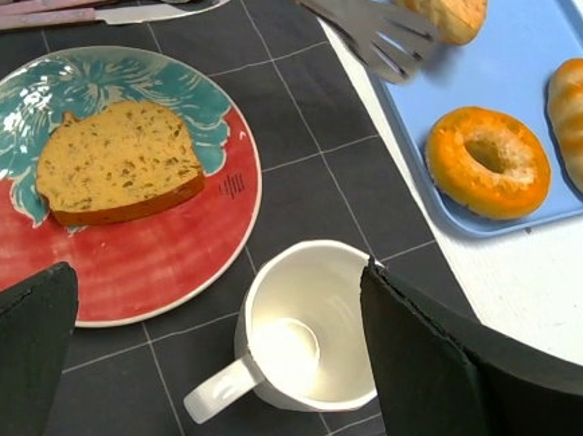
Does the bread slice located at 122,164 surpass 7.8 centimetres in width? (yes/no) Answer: yes
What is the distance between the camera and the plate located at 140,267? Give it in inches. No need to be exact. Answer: 14
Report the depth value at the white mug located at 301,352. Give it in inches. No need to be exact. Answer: 14
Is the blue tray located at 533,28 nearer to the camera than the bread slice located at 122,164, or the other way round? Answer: bread slice
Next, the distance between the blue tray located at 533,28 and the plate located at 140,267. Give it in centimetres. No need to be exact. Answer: 43
